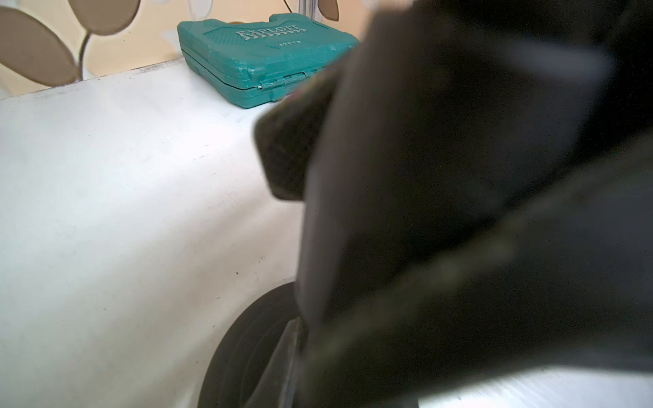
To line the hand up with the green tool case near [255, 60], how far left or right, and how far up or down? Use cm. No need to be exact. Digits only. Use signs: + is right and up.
-9, 11

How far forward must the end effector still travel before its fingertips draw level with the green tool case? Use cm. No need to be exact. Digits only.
27

